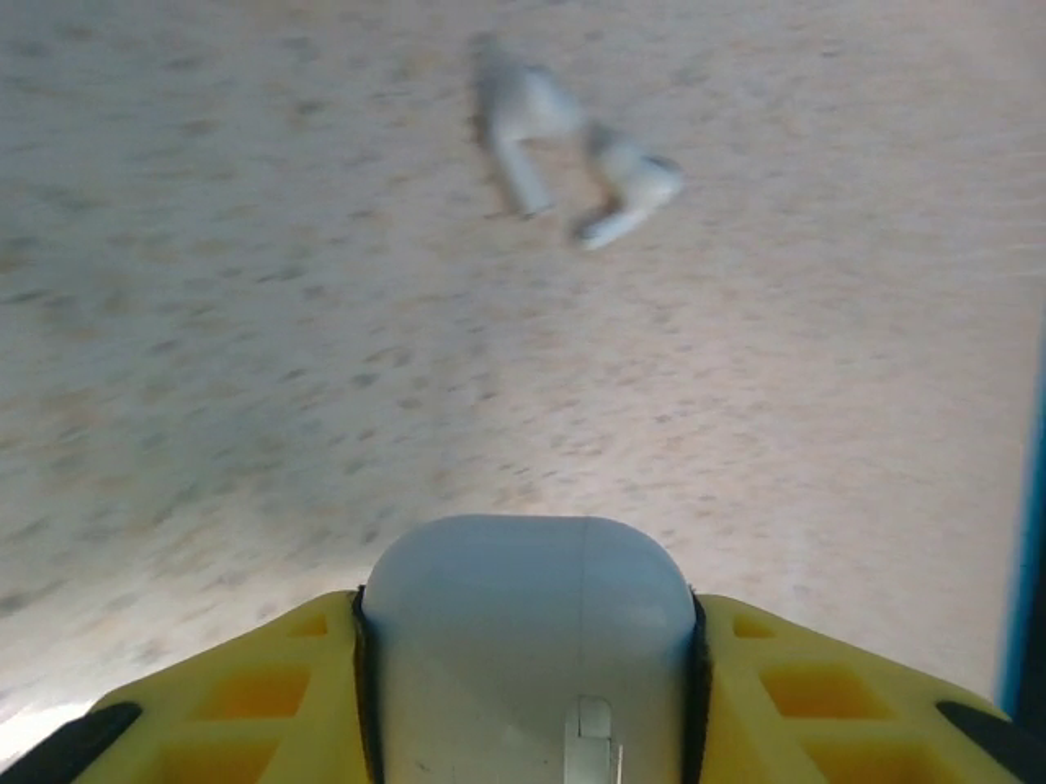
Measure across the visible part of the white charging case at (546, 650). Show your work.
Real size ≈ 3.7 cm
Edge pixels: (376, 650), (688, 650)
Apparent size = 688 - 376 = 312 px
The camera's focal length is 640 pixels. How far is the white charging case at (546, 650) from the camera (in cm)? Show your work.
Distance = focal length · real size / apparent size = 640 · 3.7 / 312 = 7.6 cm
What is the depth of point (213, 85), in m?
0.113
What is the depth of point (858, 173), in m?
0.253
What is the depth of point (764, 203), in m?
0.217
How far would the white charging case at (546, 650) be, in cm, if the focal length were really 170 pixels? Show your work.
Distance = focal length · real size / apparent size = 170 · 3.7 / 312 = 2.0 cm
